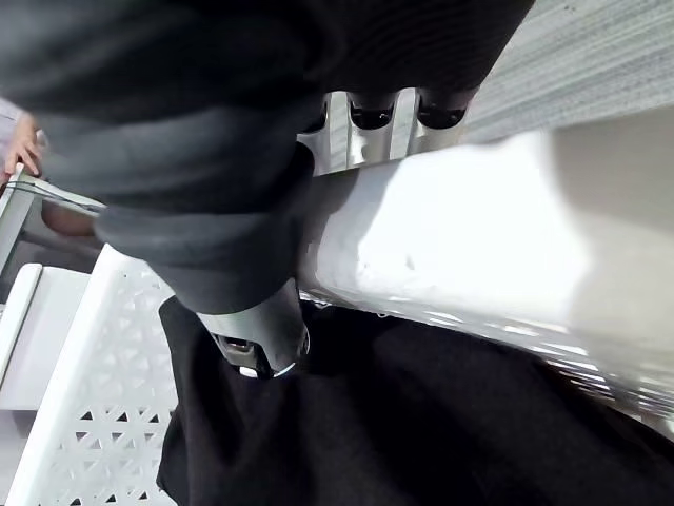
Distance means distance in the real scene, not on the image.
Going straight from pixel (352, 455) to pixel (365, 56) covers 0.091 meters.
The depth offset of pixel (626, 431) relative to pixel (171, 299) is -0.058 meters.
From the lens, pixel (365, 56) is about 0.058 meters away.
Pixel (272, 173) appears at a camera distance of 0.055 meters.
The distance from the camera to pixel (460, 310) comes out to 0.061 meters.
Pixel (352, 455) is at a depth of 0.082 meters.
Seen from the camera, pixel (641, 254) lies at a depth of 0.045 meters.
